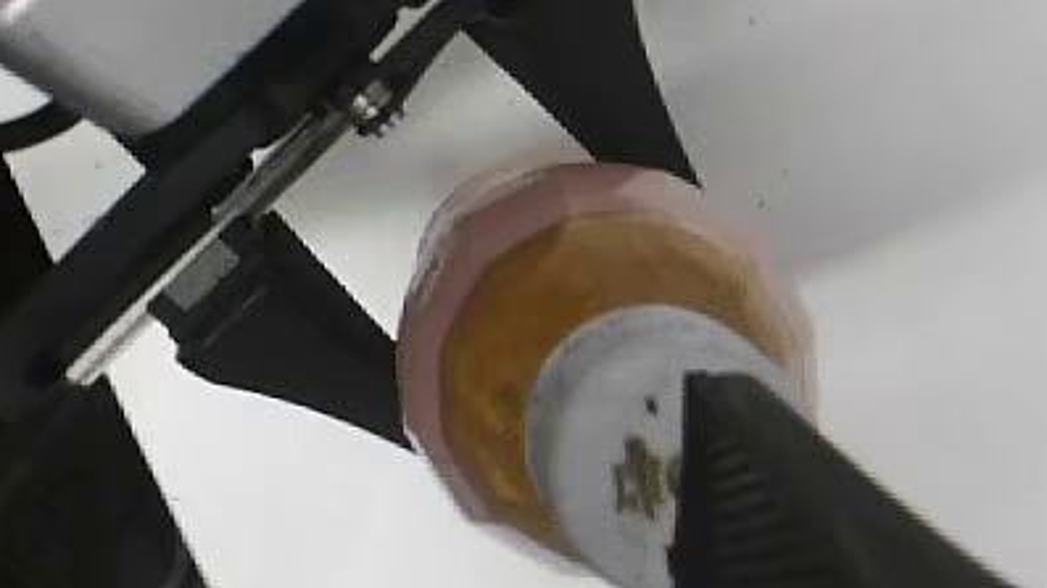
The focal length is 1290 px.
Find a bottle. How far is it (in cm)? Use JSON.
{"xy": [578, 286], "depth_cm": 17.1}
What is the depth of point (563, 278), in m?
0.172
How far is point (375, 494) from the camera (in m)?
0.356
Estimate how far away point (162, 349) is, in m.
0.356
